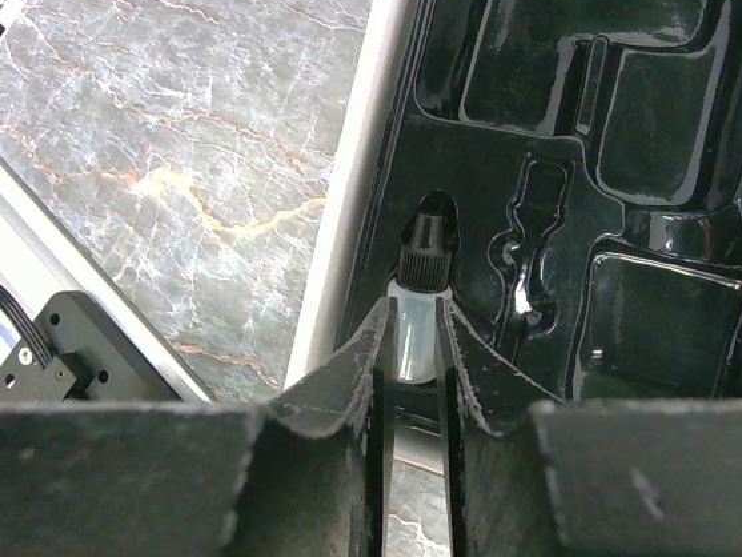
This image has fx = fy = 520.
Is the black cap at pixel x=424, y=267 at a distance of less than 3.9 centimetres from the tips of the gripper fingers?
Yes.
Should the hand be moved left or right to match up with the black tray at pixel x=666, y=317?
Right.
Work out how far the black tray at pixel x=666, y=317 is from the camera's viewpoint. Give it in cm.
Around 15.3 centimetres.
